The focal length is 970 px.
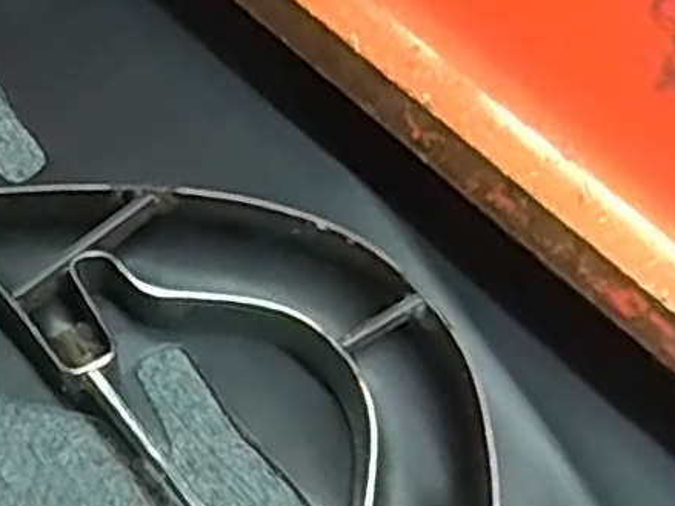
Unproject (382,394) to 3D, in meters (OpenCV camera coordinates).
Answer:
(0.015, 0.051, 0.349)

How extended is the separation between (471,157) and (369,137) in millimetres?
115

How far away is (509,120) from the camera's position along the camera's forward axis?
335 mm

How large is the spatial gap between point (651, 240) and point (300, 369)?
124 millimetres

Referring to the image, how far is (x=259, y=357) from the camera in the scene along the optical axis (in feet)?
1.177

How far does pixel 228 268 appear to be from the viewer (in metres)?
0.364

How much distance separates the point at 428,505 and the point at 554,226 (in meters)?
0.101

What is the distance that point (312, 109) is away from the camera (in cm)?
43.8

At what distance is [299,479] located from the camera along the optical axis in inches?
13.40

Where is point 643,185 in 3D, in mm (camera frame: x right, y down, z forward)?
(92, -19, 324)

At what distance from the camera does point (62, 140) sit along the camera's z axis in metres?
0.387

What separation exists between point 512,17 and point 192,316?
14.7cm

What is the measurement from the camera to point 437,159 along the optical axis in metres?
0.349

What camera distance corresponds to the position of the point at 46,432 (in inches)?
13.03

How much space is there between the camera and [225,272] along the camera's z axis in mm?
363

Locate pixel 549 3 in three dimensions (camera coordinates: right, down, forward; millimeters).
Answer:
(58, -70, 303)
